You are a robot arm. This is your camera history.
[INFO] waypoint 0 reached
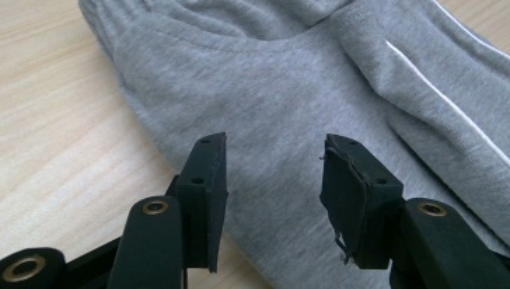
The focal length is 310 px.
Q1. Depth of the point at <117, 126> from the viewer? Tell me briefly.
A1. The depth is 6.0 inches.

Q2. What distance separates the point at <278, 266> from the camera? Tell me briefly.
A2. It's about 4.3 inches away.

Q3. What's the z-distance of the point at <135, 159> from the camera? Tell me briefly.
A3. 5.7 inches or so.

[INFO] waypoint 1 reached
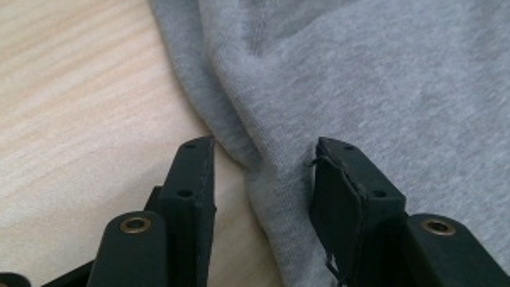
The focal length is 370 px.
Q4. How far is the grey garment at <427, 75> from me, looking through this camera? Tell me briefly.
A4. It's 5.7 inches away.

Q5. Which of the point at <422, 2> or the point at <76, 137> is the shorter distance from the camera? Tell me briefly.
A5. That would be the point at <76, 137>.

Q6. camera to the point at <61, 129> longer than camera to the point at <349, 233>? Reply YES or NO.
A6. YES

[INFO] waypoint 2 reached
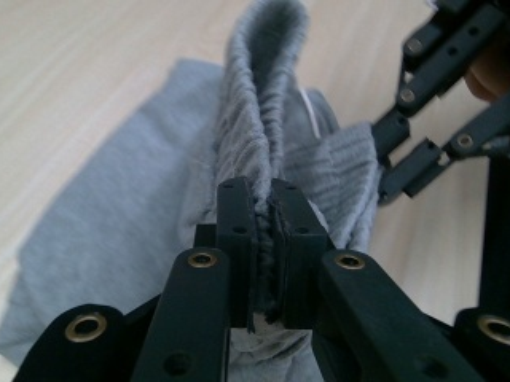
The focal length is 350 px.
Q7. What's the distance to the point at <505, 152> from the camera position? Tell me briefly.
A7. Its depth is about 5.7 inches.

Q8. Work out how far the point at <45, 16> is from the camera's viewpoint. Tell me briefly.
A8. It's about 12.4 inches away.

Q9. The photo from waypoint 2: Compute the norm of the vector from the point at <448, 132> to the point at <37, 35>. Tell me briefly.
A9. It's about 14.5 inches.

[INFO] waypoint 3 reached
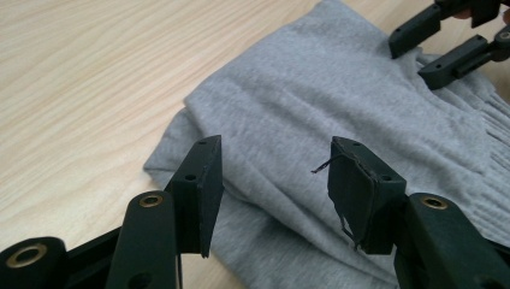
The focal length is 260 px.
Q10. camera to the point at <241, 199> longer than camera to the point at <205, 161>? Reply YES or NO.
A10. YES

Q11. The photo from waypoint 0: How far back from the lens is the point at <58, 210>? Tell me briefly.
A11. 5.1 inches.

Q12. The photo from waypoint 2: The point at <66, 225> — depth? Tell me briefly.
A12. Close to 8.0 inches.

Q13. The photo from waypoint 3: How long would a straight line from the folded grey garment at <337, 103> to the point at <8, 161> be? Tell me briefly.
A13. Close to 8.0 inches.

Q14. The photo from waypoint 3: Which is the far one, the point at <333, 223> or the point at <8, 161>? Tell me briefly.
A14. The point at <8, 161> is more distant.

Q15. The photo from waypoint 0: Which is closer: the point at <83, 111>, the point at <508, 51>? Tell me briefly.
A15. It's the point at <83, 111>.

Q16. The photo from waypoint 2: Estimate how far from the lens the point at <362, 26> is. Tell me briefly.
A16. 14.4 inches, roughly.

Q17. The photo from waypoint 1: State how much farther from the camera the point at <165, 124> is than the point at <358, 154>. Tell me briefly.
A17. It's 1.4 inches deeper.

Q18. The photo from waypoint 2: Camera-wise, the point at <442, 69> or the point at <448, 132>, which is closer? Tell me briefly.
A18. Closer: the point at <442, 69>

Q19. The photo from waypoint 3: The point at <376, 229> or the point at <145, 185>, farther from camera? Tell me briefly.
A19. The point at <145, 185>, by depth.

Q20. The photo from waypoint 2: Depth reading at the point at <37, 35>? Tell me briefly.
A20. About 11.7 inches from the camera.

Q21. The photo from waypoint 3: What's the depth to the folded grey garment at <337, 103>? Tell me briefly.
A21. Close to 6.8 inches.

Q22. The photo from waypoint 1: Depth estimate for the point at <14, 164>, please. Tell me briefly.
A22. Approximately 4.4 inches.

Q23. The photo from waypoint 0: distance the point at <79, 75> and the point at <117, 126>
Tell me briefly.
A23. Approximately 1.5 inches.

